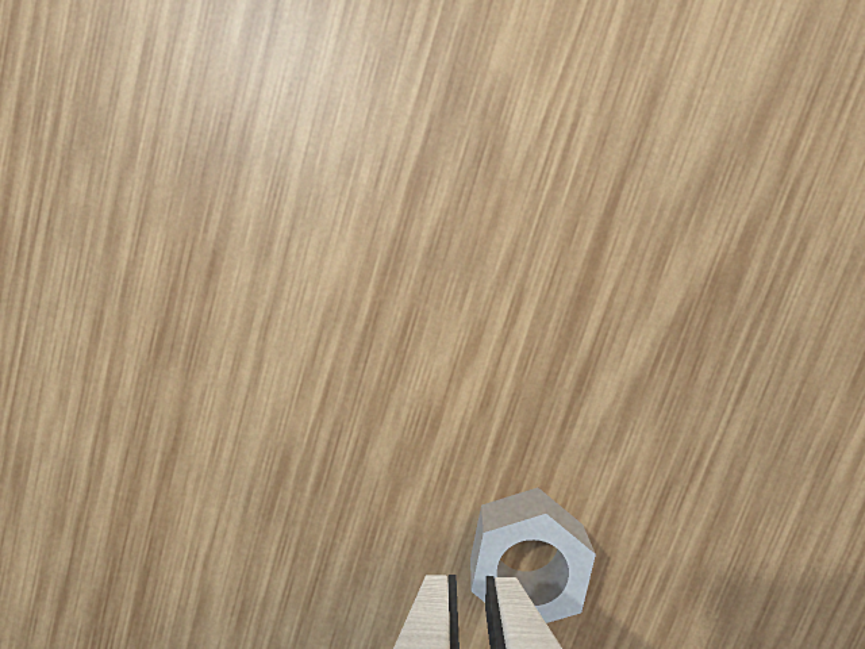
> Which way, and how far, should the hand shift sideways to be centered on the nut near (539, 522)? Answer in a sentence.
I need to move sideways to line up with the nut near (539, 522), and the move is 2.5 cm right.
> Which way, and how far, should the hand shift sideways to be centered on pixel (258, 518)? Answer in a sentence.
I need to move sideways to line up with pixel (258, 518), and the move is 7.9 cm left.
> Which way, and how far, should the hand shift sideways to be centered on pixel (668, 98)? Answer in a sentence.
I need to move sideways to line up with pixel (668, 98), and the move is 6.6 cm right.
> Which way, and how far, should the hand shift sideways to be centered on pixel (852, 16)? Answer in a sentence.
I need to move sideways to line up with pixel (852, 16), and the move is 12.3 cm right.
